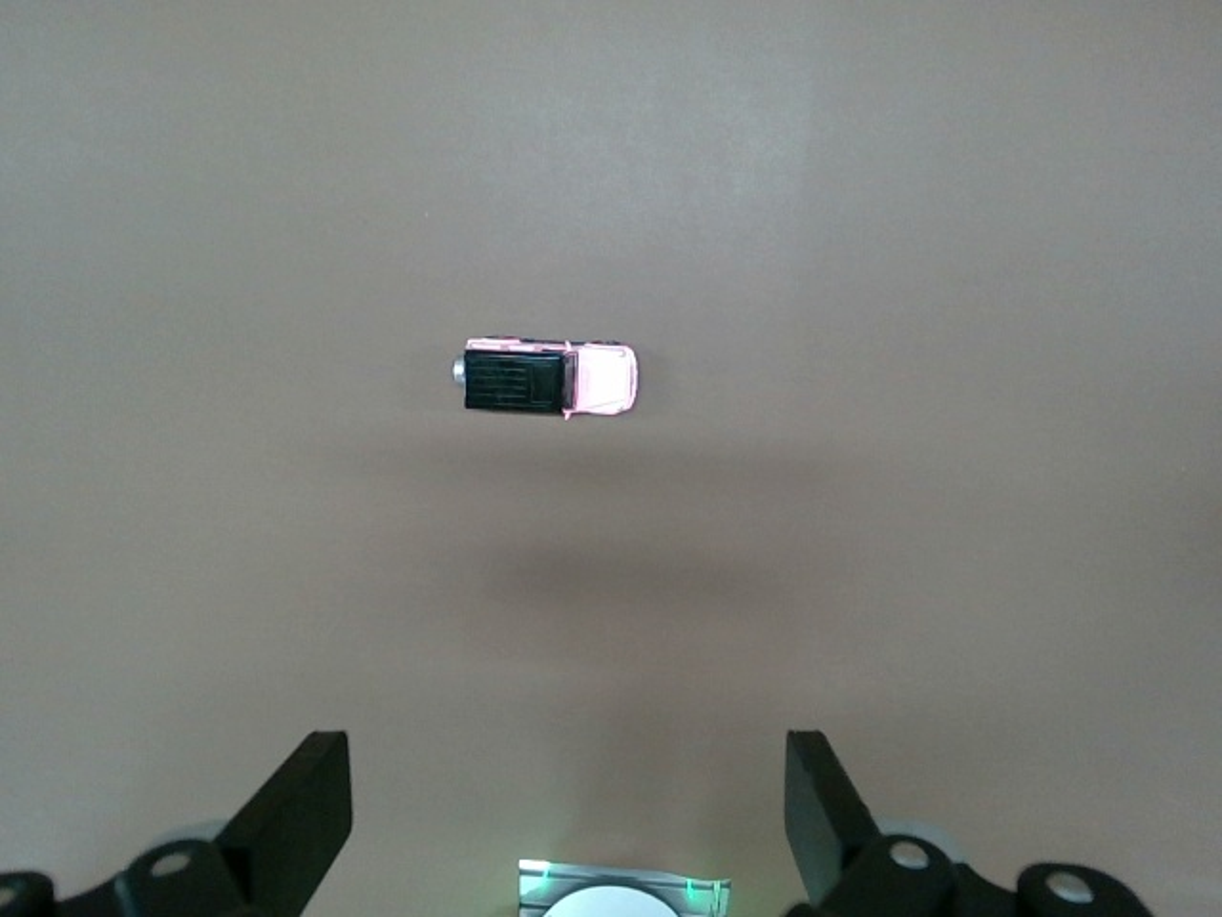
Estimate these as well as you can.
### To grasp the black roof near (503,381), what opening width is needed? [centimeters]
3.9 cm

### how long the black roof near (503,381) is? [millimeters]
72 mm

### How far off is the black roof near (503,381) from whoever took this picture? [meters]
0.522 m

